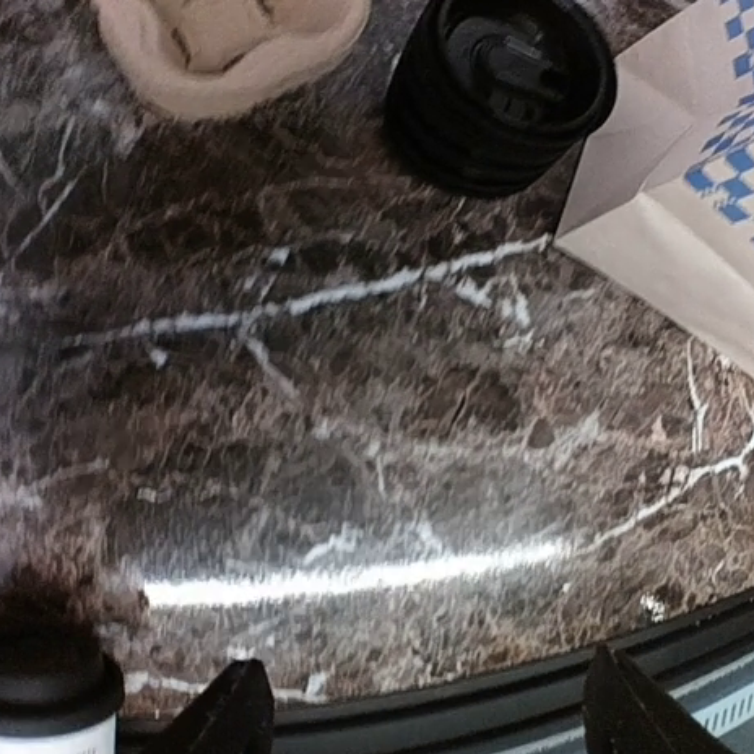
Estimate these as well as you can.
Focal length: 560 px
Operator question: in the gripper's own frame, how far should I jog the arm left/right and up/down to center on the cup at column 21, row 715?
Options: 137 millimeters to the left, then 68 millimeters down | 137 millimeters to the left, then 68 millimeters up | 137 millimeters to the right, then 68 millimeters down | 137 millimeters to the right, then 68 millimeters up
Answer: 137 millimeters to the left, then 68 millimeters down
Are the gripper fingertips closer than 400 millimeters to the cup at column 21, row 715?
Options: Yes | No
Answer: Yes
